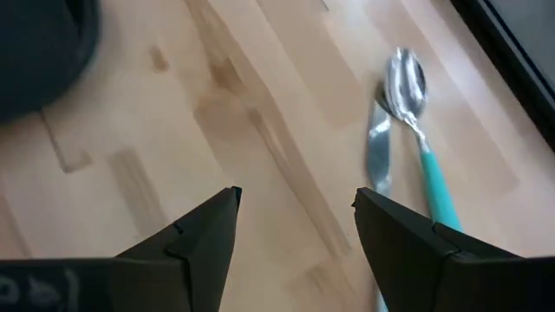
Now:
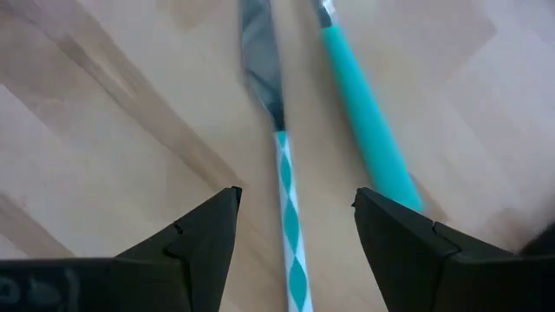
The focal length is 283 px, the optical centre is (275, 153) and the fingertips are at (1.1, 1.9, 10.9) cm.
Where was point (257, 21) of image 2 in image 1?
[379, 125]
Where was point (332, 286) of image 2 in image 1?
out of view
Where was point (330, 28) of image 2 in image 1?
[425, 147]
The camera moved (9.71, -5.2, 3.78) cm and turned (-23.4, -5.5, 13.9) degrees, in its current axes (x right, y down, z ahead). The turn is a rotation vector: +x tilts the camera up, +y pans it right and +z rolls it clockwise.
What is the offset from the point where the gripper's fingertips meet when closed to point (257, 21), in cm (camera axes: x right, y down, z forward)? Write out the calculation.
Match in image 1: (379, 125)
Lens distortion: small
Corrected for the turn = (379, 125) rotated by (23.4, 5.5, -13.9) degrees = (403, -43)
Parallax in x = 403 - 257 = 146 px
Pixels from centre = 403 - 275 = 128 px
Depth = (focal length * move right - pixels from centre * move ahead) / parallax = (283 * 9.71 - 128 * 3.78) / 146 = (2747.93 - 483.84) / 146 = 2264.09 / 146 = 15.5 cm
Right of the camera = (x - centre x) * depth / focal length = (257 - 275) * 15.5 / 283 = -1.0 cm
Down from the camera = (y - centre y) * depth / focal length = (21 - 153) * 15.5 / 283 = -7.2 cm
From the fingertips = (right, down, depth) - fingertips = (-1.0, -7.2, 15.5) - (1.1, 1.9, 10.9) = (-2.1, -9.1, 4.6) cm
Is that point where the fingertips would close? no
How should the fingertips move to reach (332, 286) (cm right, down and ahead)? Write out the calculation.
Match in image 1: out of view, so can't triangulate
Depth: about 17.7 cm
Right of the camera = (x - centre x) * depth / focal length = (332 - 275) * 17.7 / 283 = 3.6 cm
Down from the camera = (y - centre y) * depth / focal length = (286 - 153) * 17.7 / 283 = 8.3 cm
From the fingertips = (right, down, depth) - fingertips = (3.6, 8.3, 17.7) - (1.1, 1.9, 10.9) = (2.5, 6.4, 6.8) cm
Is that point where the fingertips would close? no
